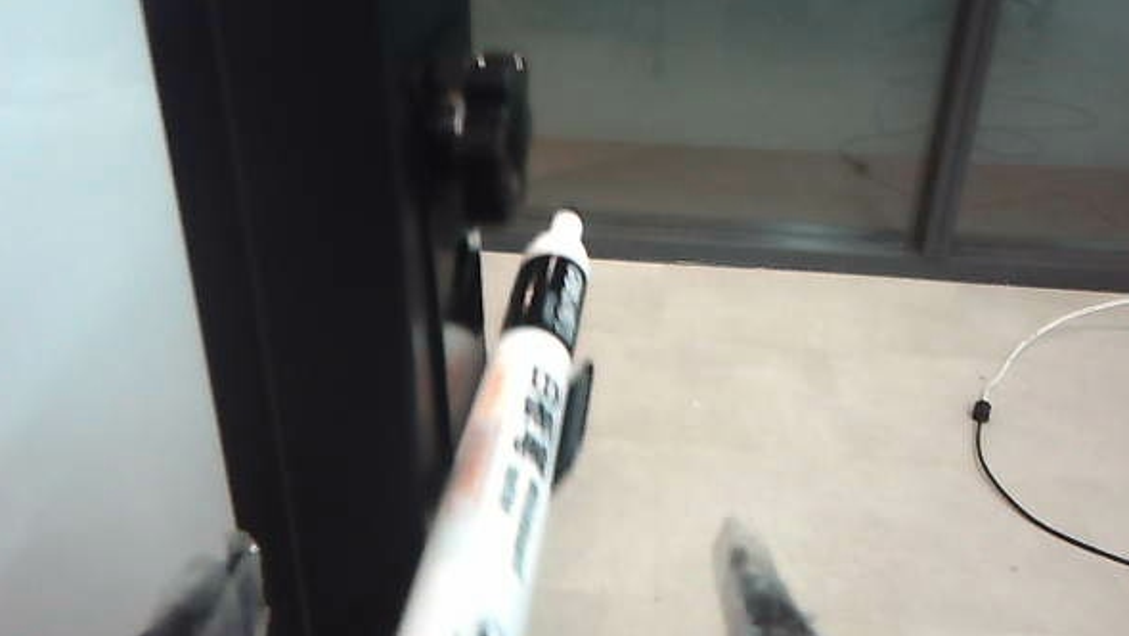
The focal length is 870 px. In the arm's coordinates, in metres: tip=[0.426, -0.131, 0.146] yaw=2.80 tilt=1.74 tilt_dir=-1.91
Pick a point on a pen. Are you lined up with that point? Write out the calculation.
Pen: at (508, 477)
Where the gripper would land if lowered straight down: (492, 600)
Offset right in the image: about 0.000 m
Offset up in the image: about 0.018 m
Image right, in the arm's axes = (cos(yaw), sin(yaw)) = (cos(2.80), sin(2.80)) = (-0.942, 0.335)
Image up, in the arm's axes = (-sin(yaw), cos(yaw)) = (-0.335, -0.942)
Move = offset right * image right + offset up * image up = 0.000 * (-0.942, 0.335) + 0.018 * (-0.335, -0.942) = (-0.006, -0.017) m
New position = tip + move = (0.426, -0.131) + (-0.006, -0.017) = (0.420, -0.148) m
Length of the move = sqrt((-0.006)^2 + (-0.017)^2) = 0.018 m
Lined up (within 0.02 m)? 0.018 < 0.02, so yes
